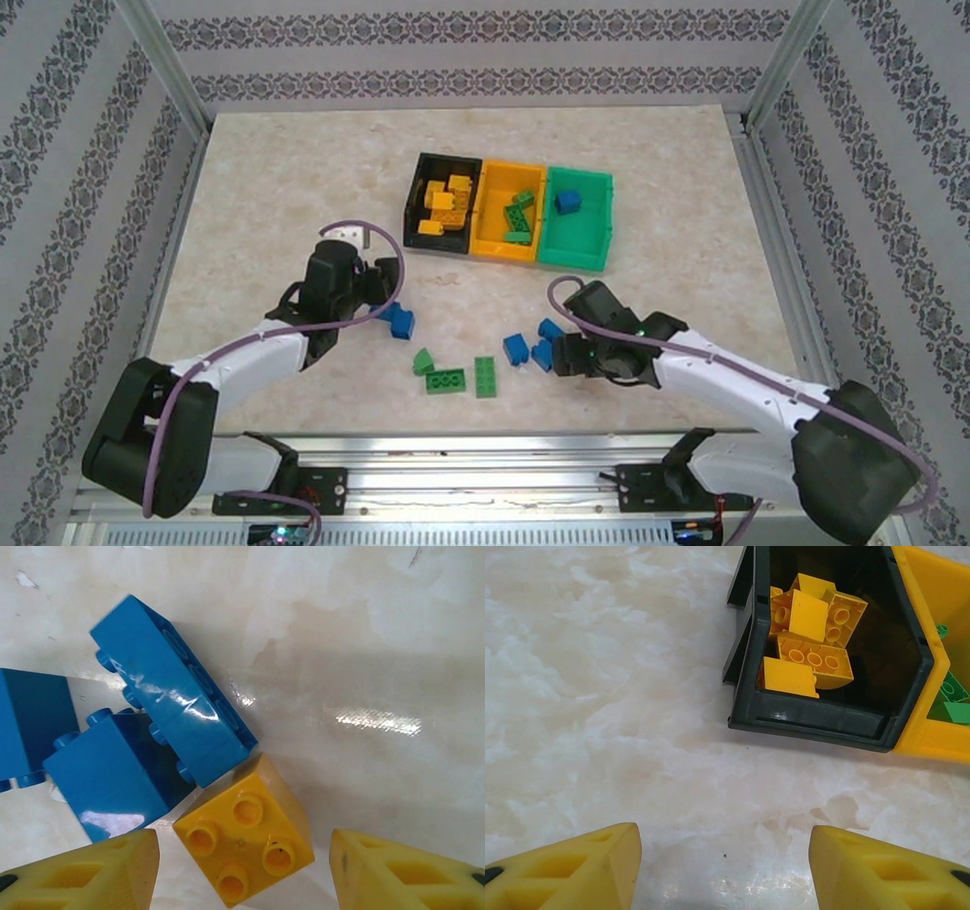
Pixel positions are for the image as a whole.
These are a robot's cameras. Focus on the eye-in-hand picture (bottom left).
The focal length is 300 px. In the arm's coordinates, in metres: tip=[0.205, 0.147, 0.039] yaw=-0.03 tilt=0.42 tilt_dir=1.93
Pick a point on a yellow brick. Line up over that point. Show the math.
Yellow brick: pixel (243, 843)
Spot straight below the gripper: (244, 843)
Offset right in the image: about 0.001 m
Offset up in the image: about 0.004 m
Image right, in the arm's axes = (cos(yaw), sin(yaw)) = (cos(-0.03), sin(-0.03)) = (1.000, -0.030)
Image up, in the arm's axes = (-sin(yaw), cos(yaw)) = (0.030, 1.000)
Move = offset right * image right + offset up * image up = 0.001 * (1.000, -0.030) + 0.004 * (0.030, 1.000) = (0.001, 0.004) m
Target = tip + move = (0.205, 0.147) + (0.001, 0.004) = (0.206, 0.151) m
Distance to move = sqrt(0.001^2 + 0.004^2) = 0.004 m
Lined up before moving (within 0.02 m)? 0.004 < 0.02, so yes
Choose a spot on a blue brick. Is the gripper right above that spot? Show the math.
Blue brick: pixel (176, 708)
Spot straight below the gripper: (244, 843)
Offset right in the image: about -0.022 m
Offset up in the image: about 0.042 m
Image right, in the arm's axes = (cos(yaw), sin(yaw)) = (cos(-0.03), sin(-0.03)) = (1.000, -0.030)
Image up, in the arm's axes = (-sin(yaw), cos(yaw)) = (0.030, 1.000)
Move = offset right * image right + offset up * image up = -0.022 * (1.000, -0.030) + 0.042 * (0.030, 1.000) = (-0.021, 0.043) m
Target = tip + move = (0.205, 0.147) + (-0.021, 0.043) = (0.184, 0.190) m
Distance to move = sqrt((-0.021)^2 + 0.043^2) = 0.048 m
Lined up (within 0.02 m)? 0.048 >= 0.02, so no
